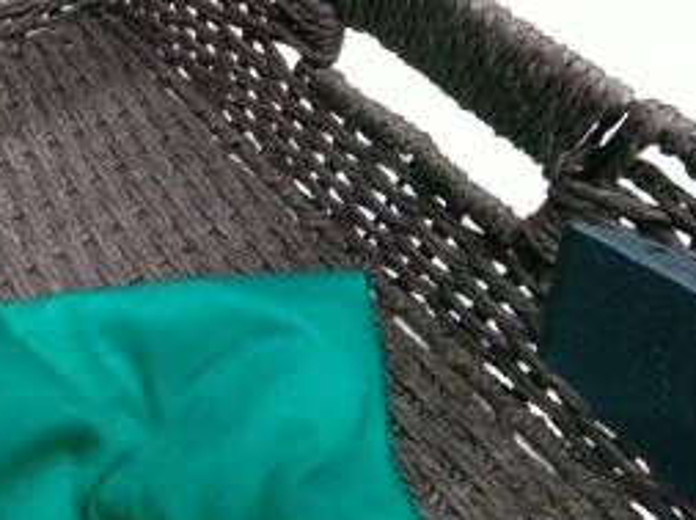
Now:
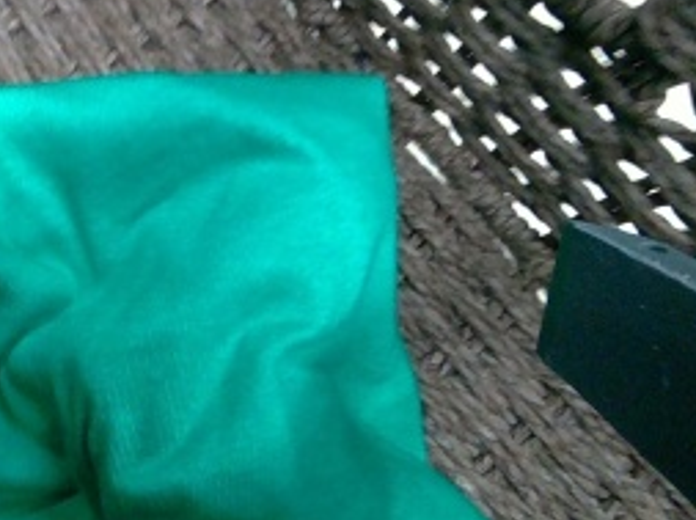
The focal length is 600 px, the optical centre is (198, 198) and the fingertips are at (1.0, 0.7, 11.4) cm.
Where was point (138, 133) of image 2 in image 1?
[189, 321]
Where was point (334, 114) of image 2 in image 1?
[326, 301]
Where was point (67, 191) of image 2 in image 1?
[138, 364]
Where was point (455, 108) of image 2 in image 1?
[425, 289]
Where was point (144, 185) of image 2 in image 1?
[193, 358]
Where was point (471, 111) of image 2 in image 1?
[437, 291]
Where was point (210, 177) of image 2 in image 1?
[240, 351]
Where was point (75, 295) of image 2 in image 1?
[144, 444]
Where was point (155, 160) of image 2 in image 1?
[201, 340]
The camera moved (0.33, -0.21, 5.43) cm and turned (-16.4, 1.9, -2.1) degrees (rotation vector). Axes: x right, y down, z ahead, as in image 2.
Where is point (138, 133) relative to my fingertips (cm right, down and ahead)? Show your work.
In image 1: (189, 321)
Lens distortion: small
Without the rotation = (189, 321) rotated by (16.4, -1.9, 2.1) degrees = (168, 147)
Disparity in x = 168 − 138 = 30 px
Pixels from centre = 168 − 198 = -30 px
Depth = (focal length × move right − pixels from centre × move ahead) ÷ disparity = (600 × 0.33 − (-30) × 5.43) ÷ 30 = (198 − (-162.9)) ÷ 30 = 360.9 ÷ 30 = 12.0 cm
Right of the camera = (x − centre x) × depth ÷ focal length = (138 − 198) × 12.0 ÷ 600 = -1.2 cm
Down from the camera = (y − centre y) × depth ÷ focal length = (133 − 198) × 12.0 ÷ 600 = -1.3 cm
From the fingertips = (right, down, depth) − fingertips = (-1.2, -1.3, 12.0) − (1.0, 0.7, 11.4) = (-2.2, -2.0, 0.6) cm
Between the fingers? maybe
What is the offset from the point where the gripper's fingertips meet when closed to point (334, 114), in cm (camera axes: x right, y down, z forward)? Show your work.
In image 1: (326, 301)
Lens distortion: small
Without the rotation = (326, 301) rotated by (16.4, -1.9, 2.1) degrees = (304, 132)
Disparity in x = 304 − 334 = -30 px
Pixels from centre = 304 − 198 = 106 px
Depth = (focal length × move right − pixels from centre × move ahead) ÷ disparity = (600 × 0.33 − 106 × 5.43) ÷ (-30) = (198 − 575.58) ÷ (-30) = -377.58 ÷ (-30) = 12.6 cm
Right of the camera = (x − centre x) × depth ÷ focal length = (334 − 198) × 12.6 ÷ 600 = 2.9 cm
Down from the camera = (y − centre y) × depth ÷ focal length = (114 − 198) × 12.6 ÷ 600 = -1.8 cm
From the fingertips = (right, down, depth) − fingertips = (2.9, -1.8, 12.6) − (1.0, 0.7, 11.4) = (1.9, -2.5, 1.2) cm
Between the fingers? no
